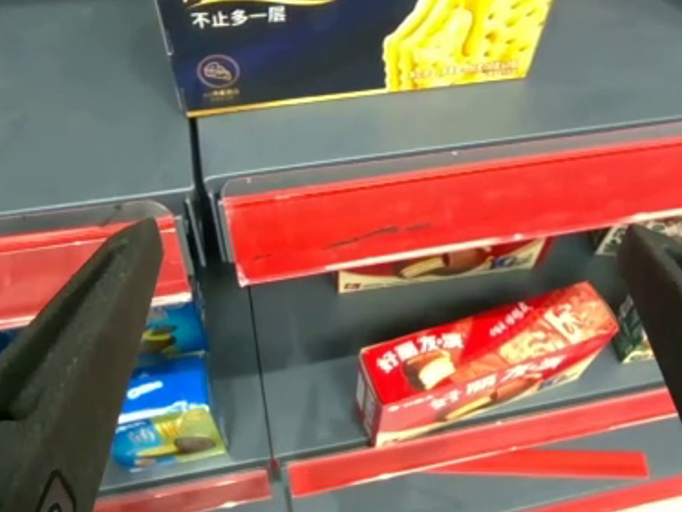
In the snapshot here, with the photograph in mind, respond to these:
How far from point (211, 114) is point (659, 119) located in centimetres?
18.3

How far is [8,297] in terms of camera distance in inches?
8.69

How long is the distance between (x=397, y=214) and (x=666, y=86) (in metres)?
0.13

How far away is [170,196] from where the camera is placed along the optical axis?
0.707 feet

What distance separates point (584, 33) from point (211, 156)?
17.9 cm

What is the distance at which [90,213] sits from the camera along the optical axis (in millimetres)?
211

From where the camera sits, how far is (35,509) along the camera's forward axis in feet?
0.23

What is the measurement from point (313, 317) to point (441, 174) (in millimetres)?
400

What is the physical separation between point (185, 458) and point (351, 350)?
0.18 meters

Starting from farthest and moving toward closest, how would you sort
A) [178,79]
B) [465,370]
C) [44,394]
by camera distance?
1. [465,370]
2. [178,79]
3. [44,394]

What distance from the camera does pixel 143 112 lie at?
23.8 cm

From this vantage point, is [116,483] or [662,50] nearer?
[662,50]

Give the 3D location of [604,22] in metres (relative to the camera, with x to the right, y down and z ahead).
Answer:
(0.123, -0.109, 0.275)

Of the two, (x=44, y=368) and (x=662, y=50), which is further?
(x=662, y=50)

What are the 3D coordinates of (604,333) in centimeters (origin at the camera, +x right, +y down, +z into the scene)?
(22.4, 6.6, 50.2)

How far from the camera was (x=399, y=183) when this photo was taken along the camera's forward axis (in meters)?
0.23

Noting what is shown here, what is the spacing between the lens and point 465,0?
0.706 ft

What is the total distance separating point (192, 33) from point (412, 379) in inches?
13.34

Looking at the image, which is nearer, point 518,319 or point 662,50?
point 662,50

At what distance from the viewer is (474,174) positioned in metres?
0.23

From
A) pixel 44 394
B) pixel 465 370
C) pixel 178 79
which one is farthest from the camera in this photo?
pixel 465 370

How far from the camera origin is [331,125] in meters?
0.23

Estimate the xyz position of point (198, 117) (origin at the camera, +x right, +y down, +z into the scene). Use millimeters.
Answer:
(-57, -55, 237)
